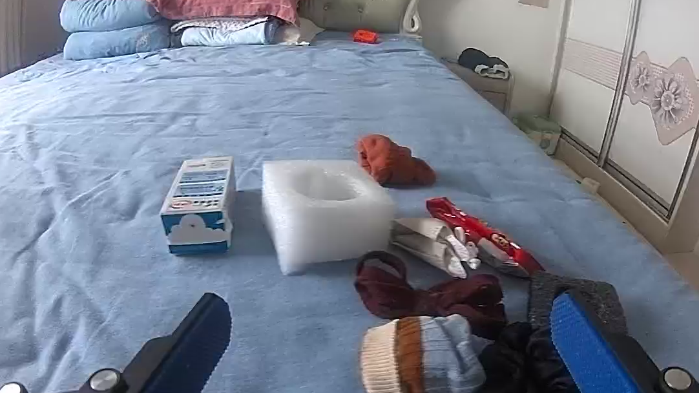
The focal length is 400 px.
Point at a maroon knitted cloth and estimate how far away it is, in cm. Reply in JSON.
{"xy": [383, 287], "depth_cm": 23.8}
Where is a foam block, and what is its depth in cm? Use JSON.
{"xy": [325, 211], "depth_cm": 26.4}
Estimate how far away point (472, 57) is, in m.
2.001
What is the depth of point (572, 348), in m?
0.095
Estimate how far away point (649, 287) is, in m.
0.293
